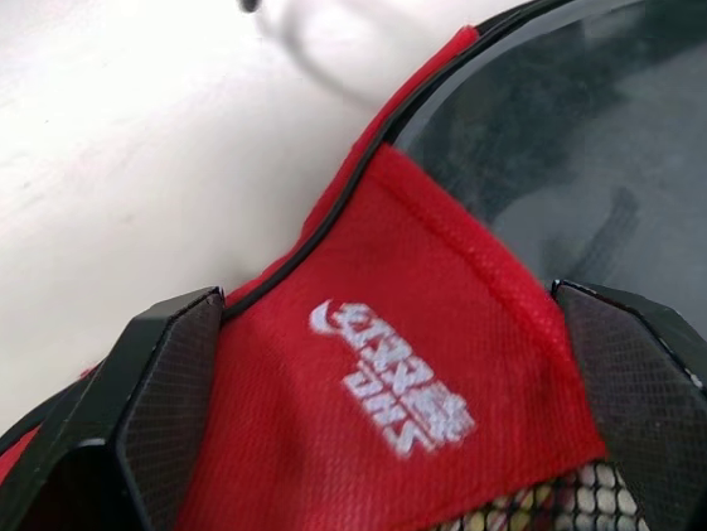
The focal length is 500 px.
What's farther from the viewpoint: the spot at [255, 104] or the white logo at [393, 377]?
The spot at [255, 104].
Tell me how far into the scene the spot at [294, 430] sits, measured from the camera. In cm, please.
8.6cm.
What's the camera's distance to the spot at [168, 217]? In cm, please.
13.0cm.
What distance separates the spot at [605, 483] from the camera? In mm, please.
84mm.
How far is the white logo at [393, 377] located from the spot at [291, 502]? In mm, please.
27mm.
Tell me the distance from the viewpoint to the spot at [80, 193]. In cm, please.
13.3cm.
